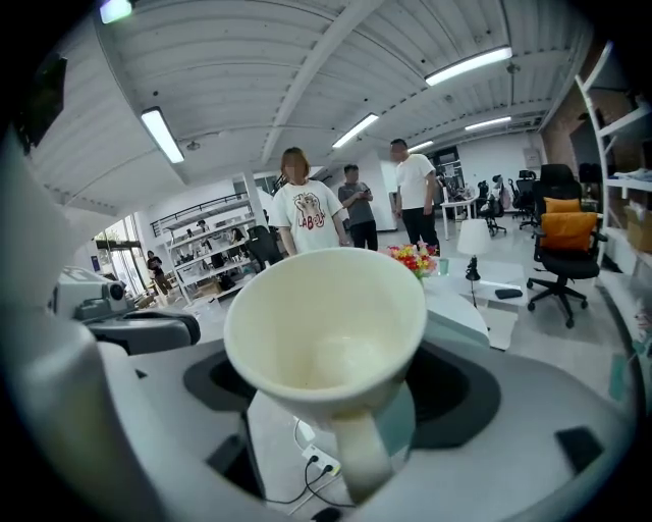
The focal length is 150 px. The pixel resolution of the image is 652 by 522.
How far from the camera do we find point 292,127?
2.16 meters

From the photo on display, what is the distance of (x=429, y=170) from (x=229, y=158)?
12.139 ft

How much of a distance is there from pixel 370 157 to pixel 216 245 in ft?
16.27

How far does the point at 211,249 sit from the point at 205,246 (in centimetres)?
15.3

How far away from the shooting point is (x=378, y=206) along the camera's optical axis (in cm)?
487.4

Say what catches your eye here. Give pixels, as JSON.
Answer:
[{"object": "cup", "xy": [324, 331]}]

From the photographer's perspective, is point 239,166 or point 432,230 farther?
point 239,166

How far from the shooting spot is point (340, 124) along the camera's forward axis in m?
2.63

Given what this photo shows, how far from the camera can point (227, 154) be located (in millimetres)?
2446

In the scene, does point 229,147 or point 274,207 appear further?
point 229,147

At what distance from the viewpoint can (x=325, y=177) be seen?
5213mm

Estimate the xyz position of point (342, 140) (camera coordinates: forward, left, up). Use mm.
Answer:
(2655, -232, 2428)

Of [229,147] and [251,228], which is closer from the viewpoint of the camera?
[251,228]

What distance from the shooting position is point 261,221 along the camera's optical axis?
3376 millimetres

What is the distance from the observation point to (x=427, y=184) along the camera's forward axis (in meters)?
1.36

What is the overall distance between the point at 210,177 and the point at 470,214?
17.875 ft

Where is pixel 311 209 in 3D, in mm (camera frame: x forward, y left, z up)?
(1040, 141, 352)

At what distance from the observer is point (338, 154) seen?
13.804ft
